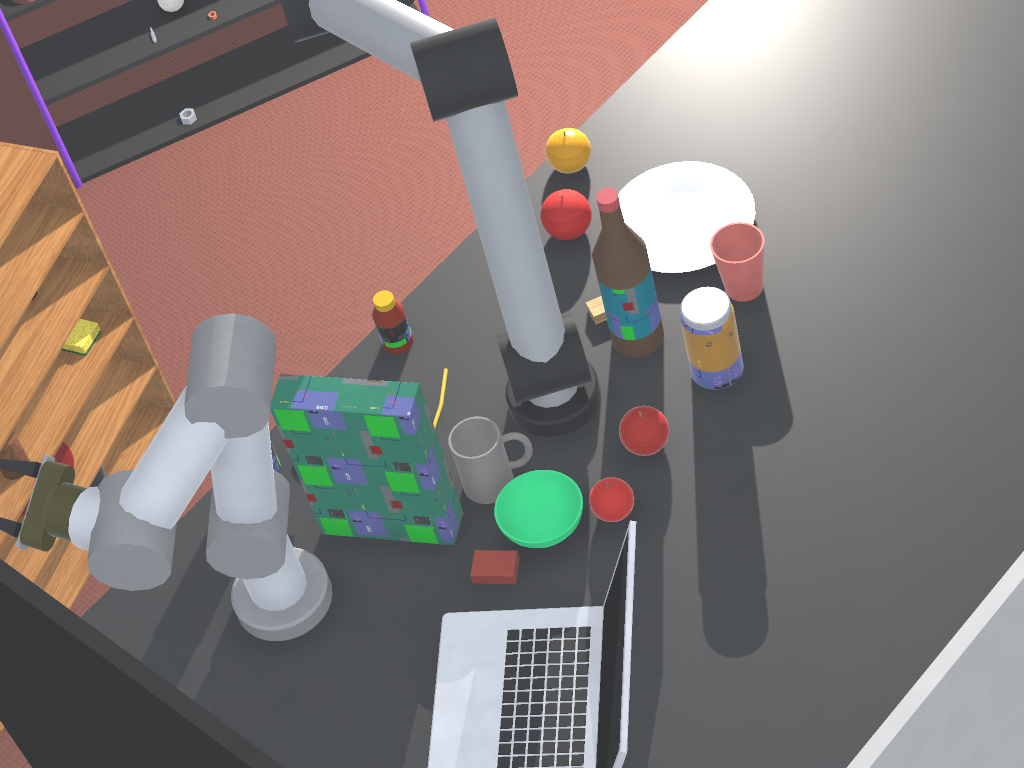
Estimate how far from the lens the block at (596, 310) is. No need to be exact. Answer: 3.5 m.
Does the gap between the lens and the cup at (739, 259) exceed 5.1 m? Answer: No.
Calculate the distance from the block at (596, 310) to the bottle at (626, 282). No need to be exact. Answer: 0.2 m.
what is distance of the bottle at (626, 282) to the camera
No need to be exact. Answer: 3.3 m.
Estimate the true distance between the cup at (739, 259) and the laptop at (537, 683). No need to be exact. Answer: 0.7 m.
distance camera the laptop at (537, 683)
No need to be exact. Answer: 3.1 m.
